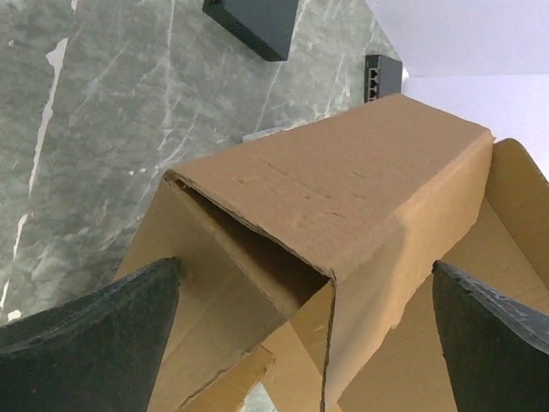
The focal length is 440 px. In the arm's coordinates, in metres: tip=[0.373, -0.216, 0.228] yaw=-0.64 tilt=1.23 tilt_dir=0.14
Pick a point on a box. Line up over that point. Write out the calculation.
Box: at (312, 218)
Going straight down, the gripper lands at: (303, 268)
Offset right in the picture ~ -0.002 m
Offset up in the picture ~ 0.017 m
Picture right, in the arm's axes = (cos(yaw), sin(yaw)) = (cos(-0.64), sin(-0.64)) = (0.802, -0.597)
Picture up, in the arm's axes = (-sin(yaw), cos(yaw)) = (0.597, 0.802)
Move = offset right * picture right + offset up * picture up = -0.002 * (0.802, -0.597) + 0.017 * (0.597, 0.802) = (0.009, 0.015) m
Goal = tip + move = (0.373, -0.216) + (0.009, 0.015) = (0.382, -0.201) m
Distance to move = sqrt(0.009**2 + 0.015**2) = 0.017 m
Already lined up (within 0.02 m)? 0.017 < 0.02, so yes
